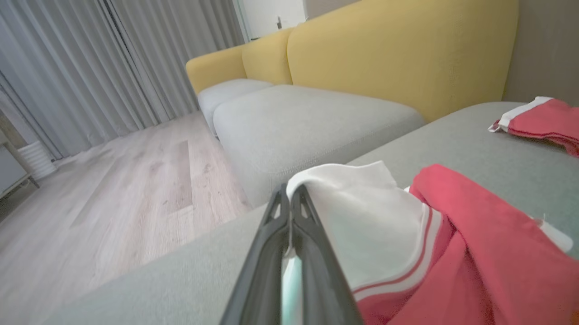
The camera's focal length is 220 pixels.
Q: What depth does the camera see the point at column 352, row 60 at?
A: 93.0 cm
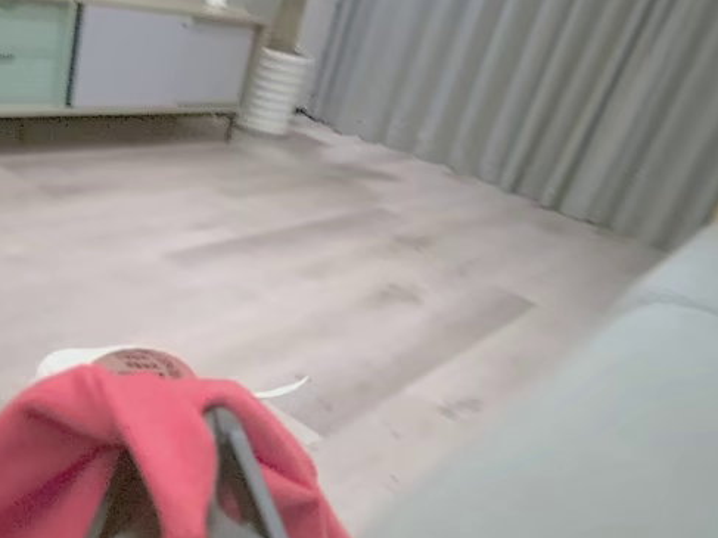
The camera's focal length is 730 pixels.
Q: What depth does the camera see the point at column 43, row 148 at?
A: 237.1 cm
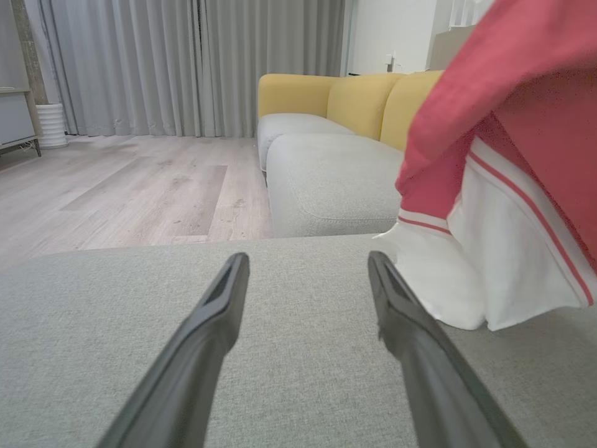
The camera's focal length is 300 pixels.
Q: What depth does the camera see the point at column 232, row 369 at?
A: 22.6 cm
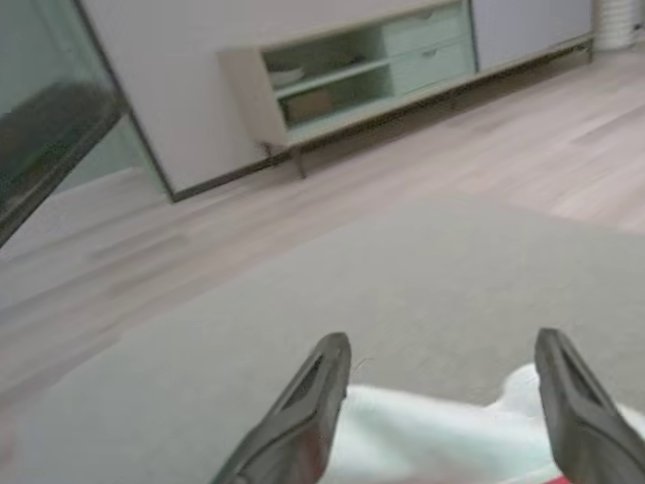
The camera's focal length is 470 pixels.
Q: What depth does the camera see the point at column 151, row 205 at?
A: 233.7 cm
